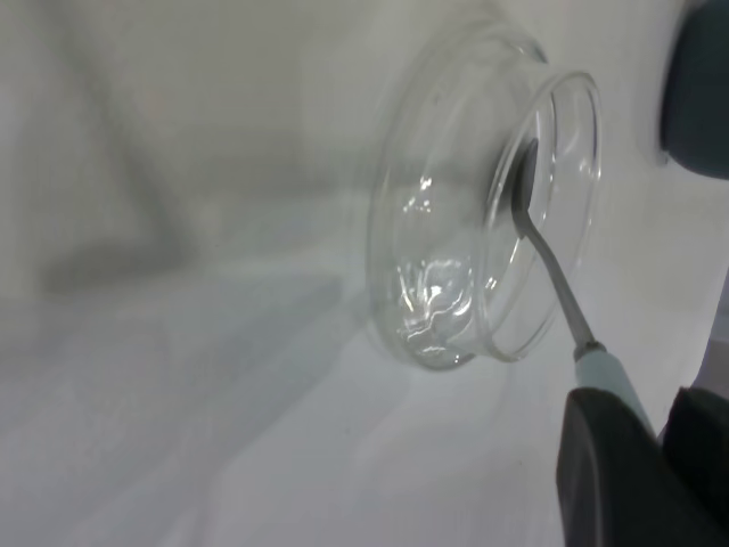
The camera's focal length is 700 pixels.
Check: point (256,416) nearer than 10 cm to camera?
No.
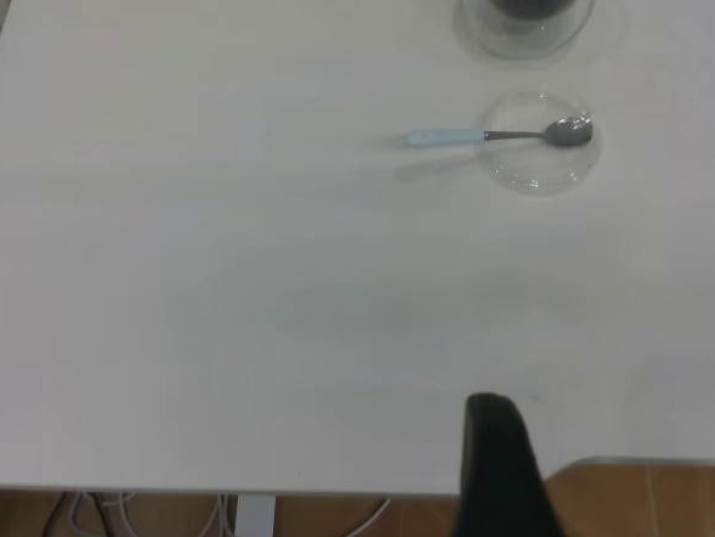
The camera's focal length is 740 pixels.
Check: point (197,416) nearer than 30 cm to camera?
No.
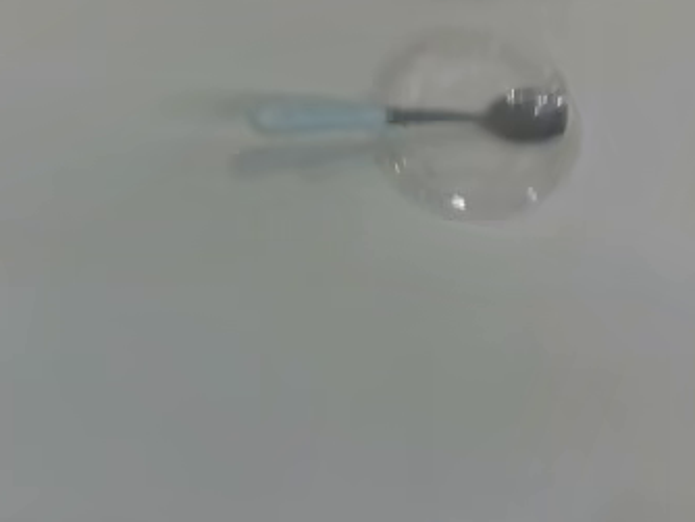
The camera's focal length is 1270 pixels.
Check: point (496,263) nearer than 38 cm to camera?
No.
